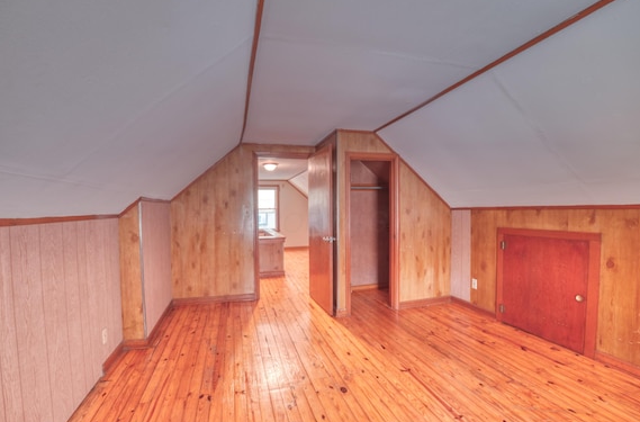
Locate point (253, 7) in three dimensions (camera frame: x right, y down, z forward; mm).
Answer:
(-284, -862, 1290)

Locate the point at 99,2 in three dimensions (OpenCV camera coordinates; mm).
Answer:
(-540, -508, 737)

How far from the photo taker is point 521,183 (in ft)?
8.66

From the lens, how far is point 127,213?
8.23 ft

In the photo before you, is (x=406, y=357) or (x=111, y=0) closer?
(x=111, y=0)

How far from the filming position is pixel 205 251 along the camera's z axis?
3752 millimetres

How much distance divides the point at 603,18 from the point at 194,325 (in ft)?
12.1

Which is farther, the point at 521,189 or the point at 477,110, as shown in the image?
the point at 521,189

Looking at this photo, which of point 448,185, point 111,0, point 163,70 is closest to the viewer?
point 111,0

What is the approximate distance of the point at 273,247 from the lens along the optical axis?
530 centimetres

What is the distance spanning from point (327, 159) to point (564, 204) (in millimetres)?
2213

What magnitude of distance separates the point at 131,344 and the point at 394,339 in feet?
7.74

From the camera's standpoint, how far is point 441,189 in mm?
3554

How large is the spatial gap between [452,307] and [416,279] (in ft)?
1.80

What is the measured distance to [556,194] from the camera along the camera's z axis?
98.8 inches

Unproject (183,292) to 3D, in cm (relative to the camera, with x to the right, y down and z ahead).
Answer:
(-172, 103, 368)

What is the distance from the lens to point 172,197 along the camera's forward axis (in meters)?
3.56

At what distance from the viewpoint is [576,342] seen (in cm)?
248

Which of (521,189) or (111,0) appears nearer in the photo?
(111,0)

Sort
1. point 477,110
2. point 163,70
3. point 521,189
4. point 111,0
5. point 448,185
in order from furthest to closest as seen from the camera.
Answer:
point 448,185
point 521,189
point 477,110
point 163,70
point 111,0

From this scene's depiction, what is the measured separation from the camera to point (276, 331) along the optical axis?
2910 millimetres

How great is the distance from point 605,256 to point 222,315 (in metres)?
3.59

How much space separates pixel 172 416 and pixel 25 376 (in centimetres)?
77
